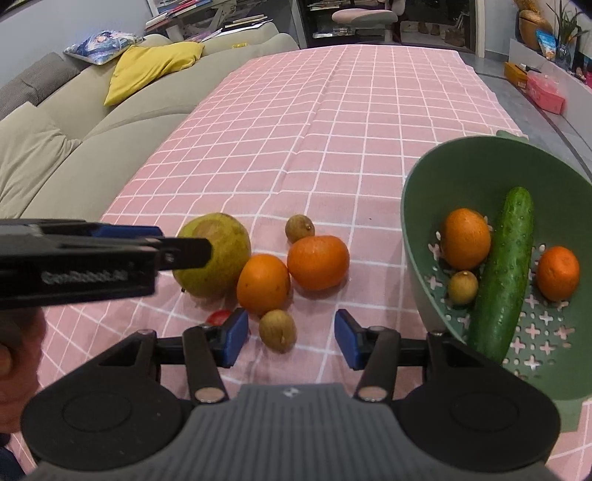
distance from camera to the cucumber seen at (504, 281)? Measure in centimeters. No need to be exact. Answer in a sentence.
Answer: Looking through the camera, the cucumber seen at (504, 281) is about 14 cm away.
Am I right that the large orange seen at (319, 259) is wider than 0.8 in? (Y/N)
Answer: Y
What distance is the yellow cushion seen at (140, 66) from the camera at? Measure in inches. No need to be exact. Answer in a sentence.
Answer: The z-distance from the camera to the yellow cushion seen at (140, 66) is 35 in.
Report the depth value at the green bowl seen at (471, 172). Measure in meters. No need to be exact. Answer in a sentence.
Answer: The distance between the lens and the green bowl seen at (471, 172) is 0.18 m.
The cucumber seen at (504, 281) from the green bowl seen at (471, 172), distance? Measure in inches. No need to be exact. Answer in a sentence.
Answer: A straight line from the cucumber seen at (504, 281) to the green bowl seen at (471, 172) would be 4 in long.
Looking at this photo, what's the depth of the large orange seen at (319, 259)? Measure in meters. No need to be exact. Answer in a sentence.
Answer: The range from the camera to the large orange seen at (319, 259) is 0.19 m.
